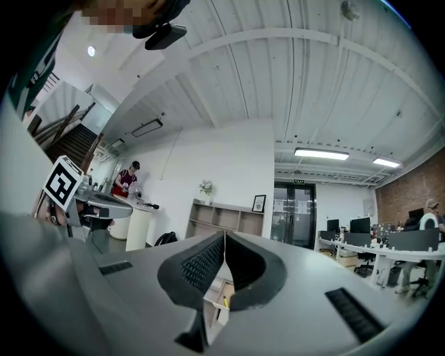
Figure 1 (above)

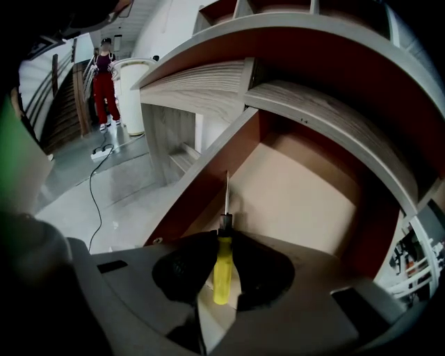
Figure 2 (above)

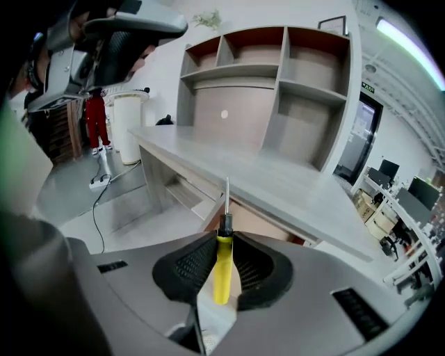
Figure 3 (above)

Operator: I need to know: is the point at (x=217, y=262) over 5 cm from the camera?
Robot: Yes
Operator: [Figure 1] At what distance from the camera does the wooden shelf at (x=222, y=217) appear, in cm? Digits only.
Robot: 129
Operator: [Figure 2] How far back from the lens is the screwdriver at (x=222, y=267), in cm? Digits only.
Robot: 9
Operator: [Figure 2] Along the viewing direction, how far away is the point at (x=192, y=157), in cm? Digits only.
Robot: 63
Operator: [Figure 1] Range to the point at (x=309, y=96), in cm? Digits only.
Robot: 113
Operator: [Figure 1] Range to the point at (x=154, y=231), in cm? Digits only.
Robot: 151
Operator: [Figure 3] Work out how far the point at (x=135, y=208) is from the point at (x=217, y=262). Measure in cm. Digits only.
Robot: 93
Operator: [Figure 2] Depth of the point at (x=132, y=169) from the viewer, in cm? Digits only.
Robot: 59
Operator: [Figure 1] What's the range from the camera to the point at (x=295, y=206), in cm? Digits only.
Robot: 342
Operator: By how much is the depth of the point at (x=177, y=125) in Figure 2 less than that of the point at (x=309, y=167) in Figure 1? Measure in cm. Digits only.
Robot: 199
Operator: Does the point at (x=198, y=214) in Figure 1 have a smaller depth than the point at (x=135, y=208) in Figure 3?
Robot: No
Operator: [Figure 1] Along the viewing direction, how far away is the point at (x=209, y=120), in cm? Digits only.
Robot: 208
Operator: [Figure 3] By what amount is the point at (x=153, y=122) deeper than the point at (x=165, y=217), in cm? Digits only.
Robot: 39
